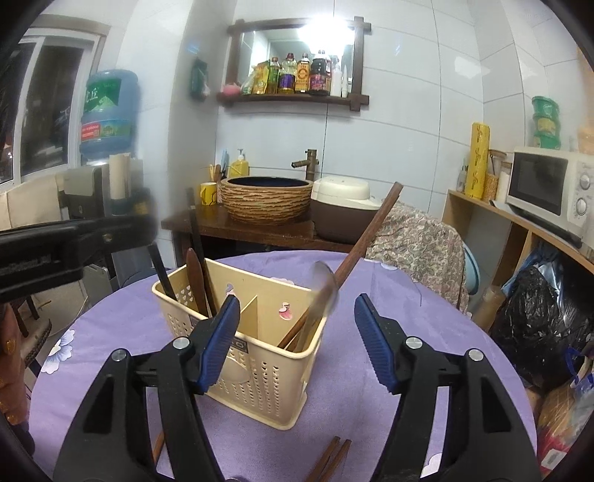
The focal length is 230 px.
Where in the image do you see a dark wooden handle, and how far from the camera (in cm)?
(195, 276), 19.9 cm

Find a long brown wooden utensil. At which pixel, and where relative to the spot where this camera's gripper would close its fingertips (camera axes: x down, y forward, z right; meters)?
(357, 254), offset (-0.025, 0.037, 0.044)

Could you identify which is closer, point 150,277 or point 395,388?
point 395,388

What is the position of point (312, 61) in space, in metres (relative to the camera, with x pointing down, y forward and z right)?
(-0.840, 0.834, 0.074)

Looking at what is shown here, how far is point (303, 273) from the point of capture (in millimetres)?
489

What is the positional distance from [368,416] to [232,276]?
22.7 cm

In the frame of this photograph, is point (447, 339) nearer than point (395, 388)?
No

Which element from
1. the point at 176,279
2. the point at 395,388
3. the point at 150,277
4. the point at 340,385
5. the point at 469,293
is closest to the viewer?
the point at 395,388

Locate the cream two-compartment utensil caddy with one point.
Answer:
(256, 334)

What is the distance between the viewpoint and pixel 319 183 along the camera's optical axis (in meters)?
0.684

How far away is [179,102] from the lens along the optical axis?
74.1 cm

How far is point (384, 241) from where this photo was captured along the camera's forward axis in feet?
2.366

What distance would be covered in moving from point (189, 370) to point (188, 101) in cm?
108.0

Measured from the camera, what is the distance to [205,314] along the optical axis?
20.5 cm

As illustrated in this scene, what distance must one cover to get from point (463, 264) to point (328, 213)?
0.542 m

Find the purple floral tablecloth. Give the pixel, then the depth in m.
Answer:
(408, 289), 0.438 m

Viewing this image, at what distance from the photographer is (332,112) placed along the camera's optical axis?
984mm

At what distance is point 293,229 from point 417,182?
2.352 feet

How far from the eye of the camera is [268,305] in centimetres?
20.3

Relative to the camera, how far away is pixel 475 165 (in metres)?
0.758

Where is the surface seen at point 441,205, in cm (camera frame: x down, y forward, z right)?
(-18.1, 104.1, 77.7)

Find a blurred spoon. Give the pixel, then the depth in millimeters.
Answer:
[326, 293], 154 millimeters
